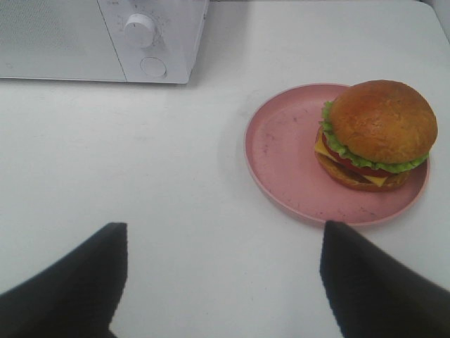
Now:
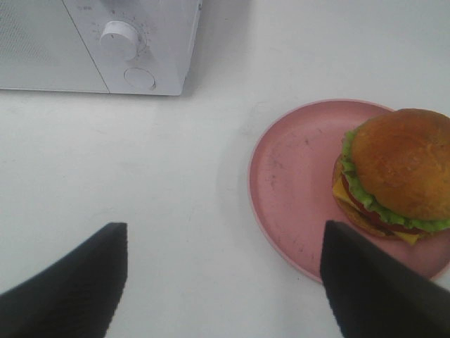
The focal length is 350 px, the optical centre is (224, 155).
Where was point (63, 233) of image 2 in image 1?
[86, 190]
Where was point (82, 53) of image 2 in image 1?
[107, 43]
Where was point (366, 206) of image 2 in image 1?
[341, 154]
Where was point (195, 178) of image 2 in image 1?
[199, 148]
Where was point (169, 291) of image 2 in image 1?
[177, 233]
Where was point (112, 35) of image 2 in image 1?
[134, 24]
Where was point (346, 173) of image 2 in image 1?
[324, 131]
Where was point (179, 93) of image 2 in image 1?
[186, 81]
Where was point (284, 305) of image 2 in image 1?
[275, 243]
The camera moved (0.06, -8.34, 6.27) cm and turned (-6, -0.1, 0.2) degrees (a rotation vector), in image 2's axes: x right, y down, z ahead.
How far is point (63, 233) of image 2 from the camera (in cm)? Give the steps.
Same point in image 1: (86, 190)
Lens distortion: small
Corrected for the turn = (86, 190) rotated by (6, 0.1, -0.2) degrees = (87, 154)
Shift in y = 154 - 233 = -79 px
Pixels from centre = 154 - 155 = -1 px
Depth = (focal length * move down - pixels from centre * move ahead) / shift = (350 * (-8.34) - (-1) * 6.27) / (-79) = (-2919 - (-6.27)) / (-79) = -2912.73 / (-79) = 36.9 cm
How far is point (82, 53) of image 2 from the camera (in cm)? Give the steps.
Same point in image 1: (107, 43)
Lens distortion: small
Corrected for the turn = (107, 43) rotated by (6, 0.1, -0.2) degrees = (102, 2)
Shift in y = 2 - 53 = -51 px
Pixels from centre = 2 - 155 = -153 px
Depth = (focal length * move down - pixels from centre * move ahead) / shift = (350 * (-8.34) - (-153) * 6.27) / (-51) = (-2919 - (-959.31)) / (-51) = -1959.69 / (-51) = 38.4 cm
